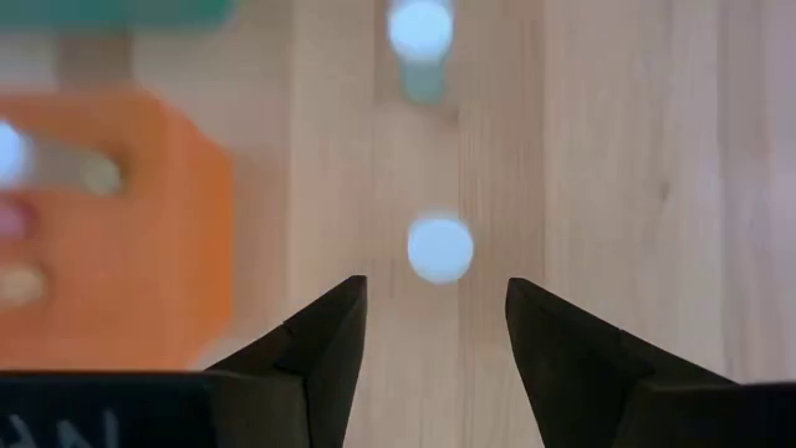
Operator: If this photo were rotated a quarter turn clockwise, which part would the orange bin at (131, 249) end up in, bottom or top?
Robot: Top
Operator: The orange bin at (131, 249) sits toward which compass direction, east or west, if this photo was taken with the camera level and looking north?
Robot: West
